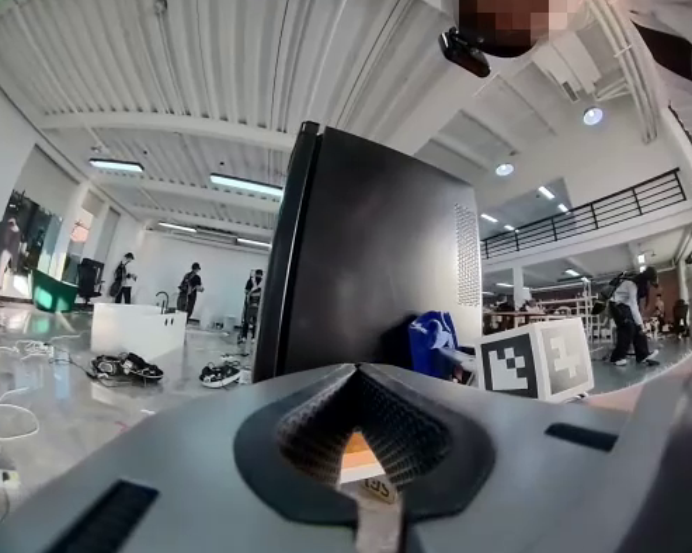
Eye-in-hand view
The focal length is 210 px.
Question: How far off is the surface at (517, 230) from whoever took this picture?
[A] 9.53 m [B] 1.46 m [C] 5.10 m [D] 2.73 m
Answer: [C] 5.10 m

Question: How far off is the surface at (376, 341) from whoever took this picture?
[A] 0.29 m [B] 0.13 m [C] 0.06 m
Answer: [A] 0.29 m

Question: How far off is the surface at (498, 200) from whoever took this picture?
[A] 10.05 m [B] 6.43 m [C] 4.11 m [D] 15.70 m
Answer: [C] 4.11 m

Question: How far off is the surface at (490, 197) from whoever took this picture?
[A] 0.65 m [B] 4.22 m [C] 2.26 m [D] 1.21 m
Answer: [B] 4.22 m

